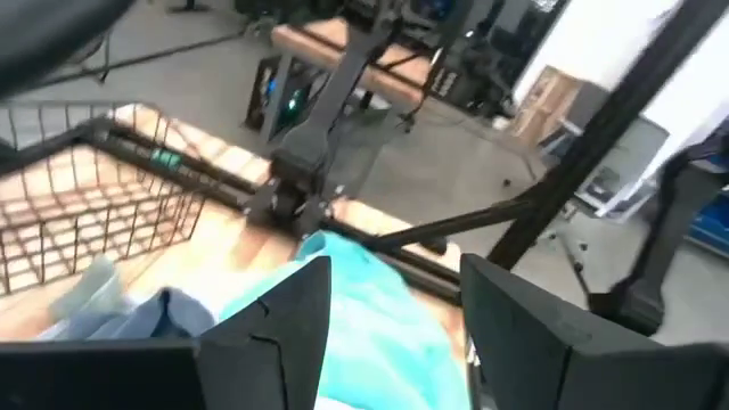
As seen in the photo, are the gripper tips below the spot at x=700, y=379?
no
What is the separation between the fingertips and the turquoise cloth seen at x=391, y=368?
28.5cm
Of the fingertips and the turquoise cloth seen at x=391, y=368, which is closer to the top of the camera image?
the fingertips
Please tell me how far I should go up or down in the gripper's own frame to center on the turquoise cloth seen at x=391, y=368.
down by 21.4cm
